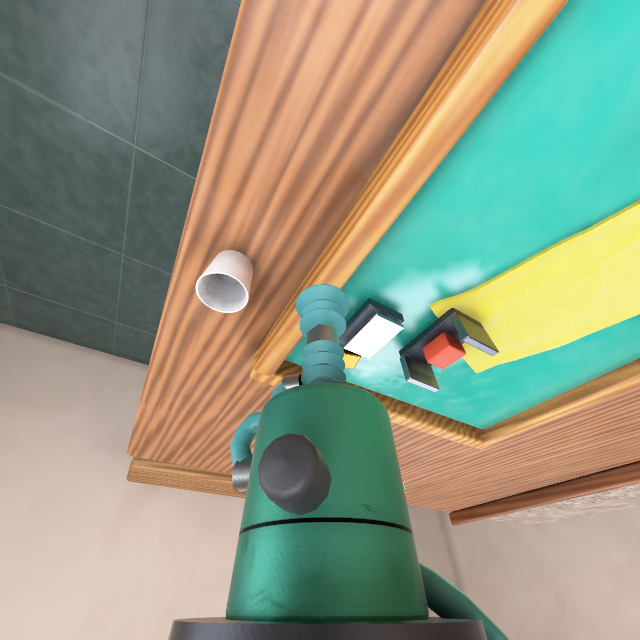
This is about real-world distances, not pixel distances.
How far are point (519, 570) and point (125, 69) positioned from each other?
9.190 ft

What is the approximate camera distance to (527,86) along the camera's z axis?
7.85 inches

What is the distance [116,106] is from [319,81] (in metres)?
0.938

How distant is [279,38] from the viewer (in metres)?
0.202

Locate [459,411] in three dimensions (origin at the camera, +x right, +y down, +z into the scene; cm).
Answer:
(27.3, 17.9, 52.6)

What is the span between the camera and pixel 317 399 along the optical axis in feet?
0.222

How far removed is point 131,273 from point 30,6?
0.780 m

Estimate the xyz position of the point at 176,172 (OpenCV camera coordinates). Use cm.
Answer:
(-48.7, -50.0, 91.3)

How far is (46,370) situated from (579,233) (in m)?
1.995

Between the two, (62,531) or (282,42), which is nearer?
(282,42)

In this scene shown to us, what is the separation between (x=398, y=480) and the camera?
63 mm

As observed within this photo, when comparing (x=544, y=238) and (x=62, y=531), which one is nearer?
(x=544, y=238)

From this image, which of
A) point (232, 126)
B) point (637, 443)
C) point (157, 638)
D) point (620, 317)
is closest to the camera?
point (232, 126)

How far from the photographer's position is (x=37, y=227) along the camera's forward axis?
1.043 m

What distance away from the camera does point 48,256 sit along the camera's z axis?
1128 millimetres

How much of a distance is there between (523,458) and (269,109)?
1.000 meters

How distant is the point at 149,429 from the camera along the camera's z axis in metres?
0.635

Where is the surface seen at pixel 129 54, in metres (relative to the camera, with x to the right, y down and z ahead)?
(-0.509, -0.709, 0.719)

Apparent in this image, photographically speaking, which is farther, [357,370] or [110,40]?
[110,40]

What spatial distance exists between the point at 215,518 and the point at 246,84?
5.480ft

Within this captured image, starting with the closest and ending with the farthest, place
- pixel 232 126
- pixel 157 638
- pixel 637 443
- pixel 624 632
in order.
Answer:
pixel 232 126 → pixel 637 443 → pixel 157 638 → pixel 624 632

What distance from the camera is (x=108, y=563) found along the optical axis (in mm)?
1062

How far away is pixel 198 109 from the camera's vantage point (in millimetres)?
799
